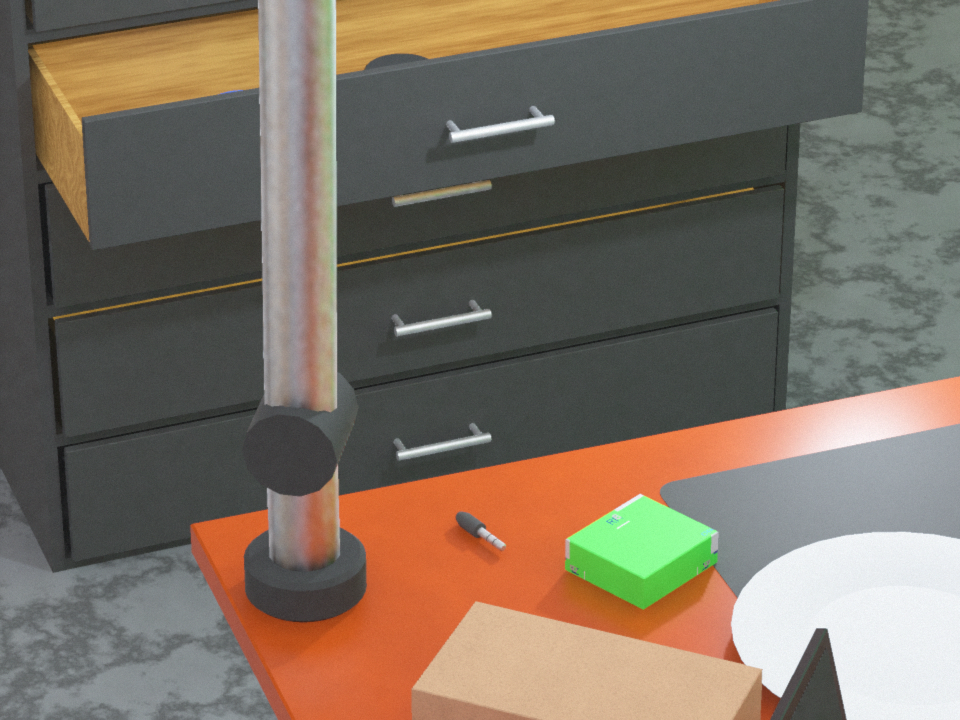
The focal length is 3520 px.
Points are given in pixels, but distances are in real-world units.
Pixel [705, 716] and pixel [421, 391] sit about 1.6 metres from each other.
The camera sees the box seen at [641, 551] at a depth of 2.6 metres.
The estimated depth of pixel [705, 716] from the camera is 2.4 metres.
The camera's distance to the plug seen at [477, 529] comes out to 2.7 metres.
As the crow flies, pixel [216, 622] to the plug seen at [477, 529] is 1.2 metres.
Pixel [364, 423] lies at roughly 4.0 metres from the camera.
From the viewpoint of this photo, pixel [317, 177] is 2.4 metres away.
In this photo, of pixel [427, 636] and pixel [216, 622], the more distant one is pixel [216, 622].
